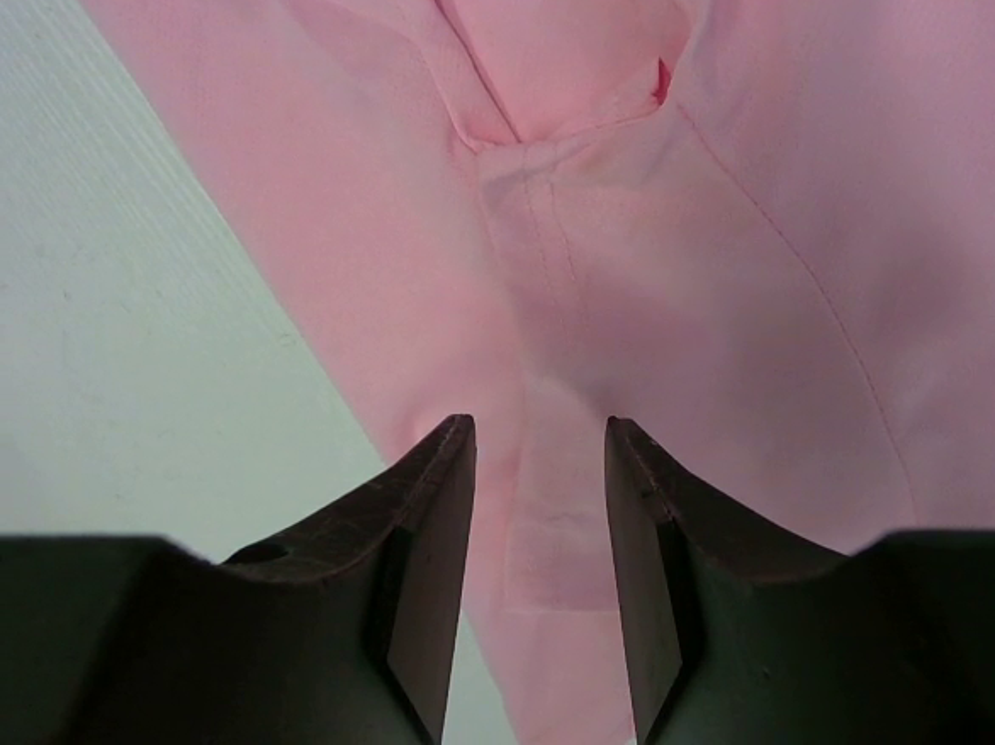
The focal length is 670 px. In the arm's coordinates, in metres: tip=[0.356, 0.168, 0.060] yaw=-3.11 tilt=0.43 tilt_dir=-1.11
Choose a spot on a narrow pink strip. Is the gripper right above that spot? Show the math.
Narrow pink strip: pixel (552, 491)
Going straight down, the gripper lands at: (569, 342)
Error right in the picture ~ -0.006 m
Error up in the picture ~ -0.054 m
Picture right, in the arm's axes = (cos(yaw), sin(yaw)) = (cos(-3.11), sin(-3.11)) = (-1.000, -0.032)
Picture up, in the arm's axes = (-sin(yaw), cos(yaw)) = (0.032, -1.000)
Move = error right * picture right + error up * picture up = -0.006 * (-1.000, -0.032) + (-0.054) * (0.032, -1.000) = (0.004, 0.054) m
Goal = tip + move = (0.356, 0.168) + (0.004, 0.054) = (0.360, 0.222) m
Distance to move = sqrt(0.004**2 + 0.054**2) = 0.054 m
Lined up (within 0.02 m)? 0.054 >= 0.02, so no
